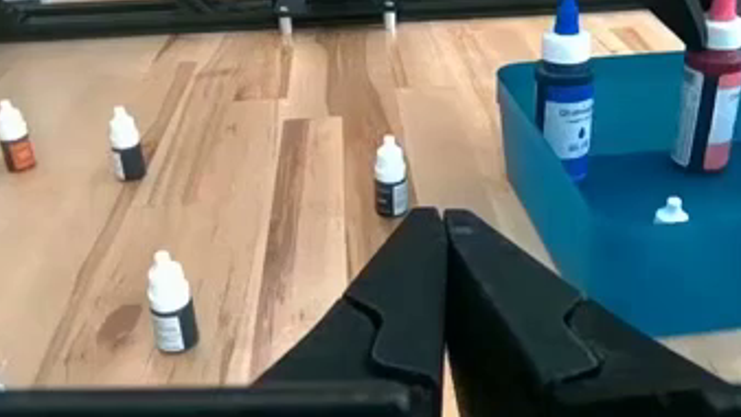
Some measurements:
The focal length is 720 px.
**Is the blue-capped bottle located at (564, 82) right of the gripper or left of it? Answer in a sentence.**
With respect to the fingers, the blue-capped bottle located at (564, 82) is located on the right.

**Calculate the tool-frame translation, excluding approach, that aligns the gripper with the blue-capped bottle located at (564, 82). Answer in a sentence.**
To line the gripper up with the blue-capped bottle located at (564, 82) in its own frame, it should move 4.1 in to the right and 2.9 in down.

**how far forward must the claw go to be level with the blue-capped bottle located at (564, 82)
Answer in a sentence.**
The blue-capped bottle located at (564, 82) lies ahead of the gripper tips, along the gripper axis, by 12.1 in.

